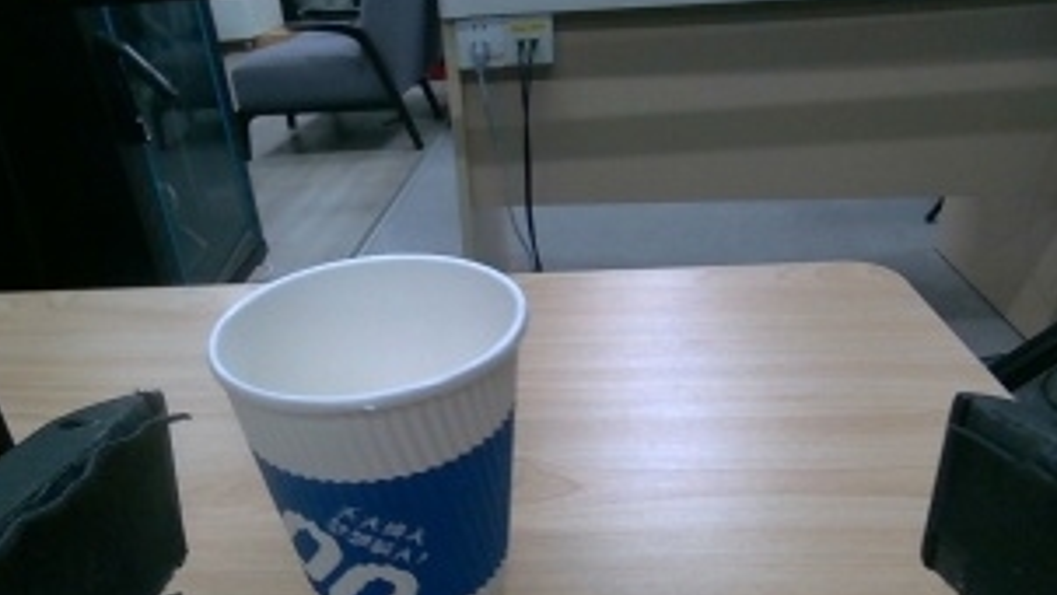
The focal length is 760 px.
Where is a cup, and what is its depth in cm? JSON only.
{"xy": [372, 442], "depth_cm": 16.3}
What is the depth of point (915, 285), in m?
1.82
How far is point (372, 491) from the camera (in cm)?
17.2
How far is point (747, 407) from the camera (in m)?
0.30
